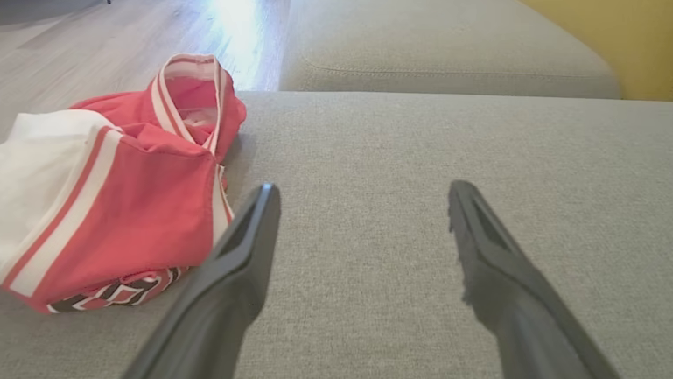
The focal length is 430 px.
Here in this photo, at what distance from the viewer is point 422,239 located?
276 millimetres

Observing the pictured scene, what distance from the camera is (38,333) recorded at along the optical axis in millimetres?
230

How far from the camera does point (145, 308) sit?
0.24 m

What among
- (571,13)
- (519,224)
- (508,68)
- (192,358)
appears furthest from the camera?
(571,13)

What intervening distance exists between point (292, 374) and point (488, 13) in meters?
0.80

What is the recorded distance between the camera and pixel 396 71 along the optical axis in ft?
2.06

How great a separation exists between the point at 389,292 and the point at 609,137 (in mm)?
285

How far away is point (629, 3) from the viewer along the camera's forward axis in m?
0.68

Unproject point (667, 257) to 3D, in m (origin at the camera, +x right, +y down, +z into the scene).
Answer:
(0.214, 0.045, 0.264)

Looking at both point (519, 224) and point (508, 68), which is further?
point (508, 68)

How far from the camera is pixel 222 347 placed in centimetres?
7.3

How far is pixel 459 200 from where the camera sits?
0.320ft

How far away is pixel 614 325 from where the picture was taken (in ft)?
0.75

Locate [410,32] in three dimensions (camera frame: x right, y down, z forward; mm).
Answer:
(122, -260, 687)

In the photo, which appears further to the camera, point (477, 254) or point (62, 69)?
point (62, 69)

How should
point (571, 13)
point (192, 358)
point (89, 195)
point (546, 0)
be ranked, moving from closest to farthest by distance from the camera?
point (192, 358) < point (89, 195) < point (571, 13) < point (546, 0)

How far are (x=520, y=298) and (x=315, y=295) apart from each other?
182mm

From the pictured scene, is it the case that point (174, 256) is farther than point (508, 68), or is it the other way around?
point (508, 68)

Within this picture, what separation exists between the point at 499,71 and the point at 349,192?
17.53 inches

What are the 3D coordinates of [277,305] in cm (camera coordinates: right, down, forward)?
(-3.2, 6.3, 24.0)

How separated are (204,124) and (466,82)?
1.461 feet

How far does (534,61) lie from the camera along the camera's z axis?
25.62 inches

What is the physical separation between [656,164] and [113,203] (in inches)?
16.14
